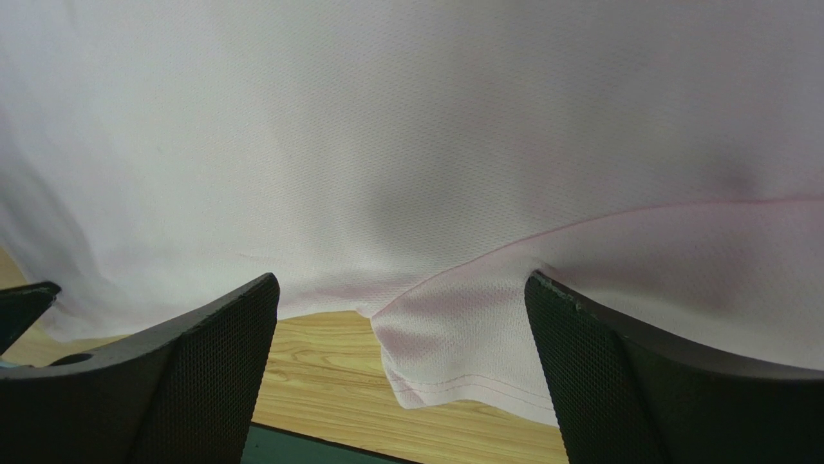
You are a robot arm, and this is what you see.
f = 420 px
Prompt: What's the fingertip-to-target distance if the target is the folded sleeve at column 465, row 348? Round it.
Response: 0.05 m

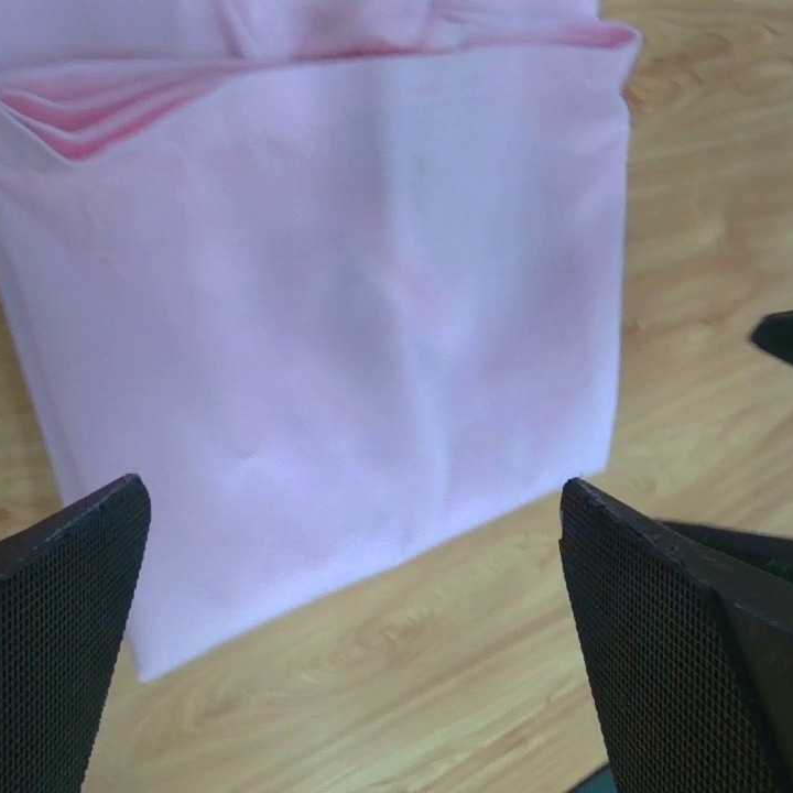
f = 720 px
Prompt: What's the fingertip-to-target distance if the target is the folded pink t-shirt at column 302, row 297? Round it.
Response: 0.12 m

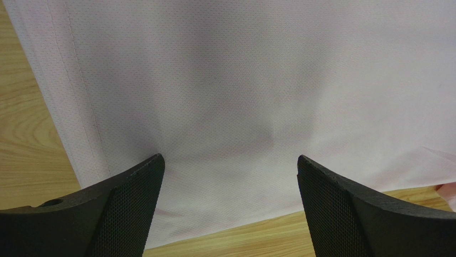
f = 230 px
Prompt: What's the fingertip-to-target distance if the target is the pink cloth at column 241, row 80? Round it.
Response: 0.05 m

